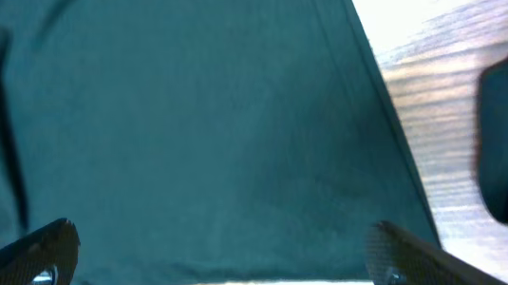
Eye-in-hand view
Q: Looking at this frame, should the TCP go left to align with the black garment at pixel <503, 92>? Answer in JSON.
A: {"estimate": false}
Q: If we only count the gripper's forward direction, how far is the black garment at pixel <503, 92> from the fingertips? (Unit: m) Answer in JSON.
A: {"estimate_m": 0.096}
